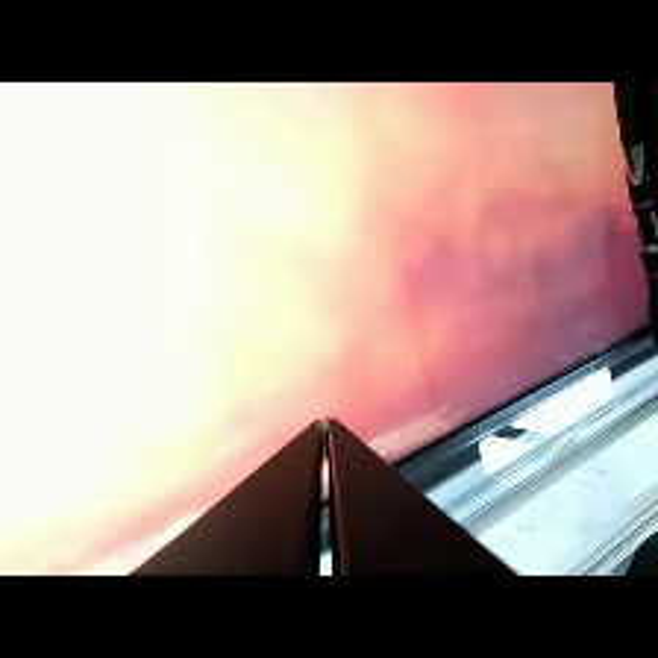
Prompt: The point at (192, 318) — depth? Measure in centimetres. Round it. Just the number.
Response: 34

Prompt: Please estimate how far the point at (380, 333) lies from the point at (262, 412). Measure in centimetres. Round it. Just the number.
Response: 9

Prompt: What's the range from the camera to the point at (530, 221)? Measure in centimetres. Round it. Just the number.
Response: 47

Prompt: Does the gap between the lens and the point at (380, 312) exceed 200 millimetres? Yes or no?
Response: yes

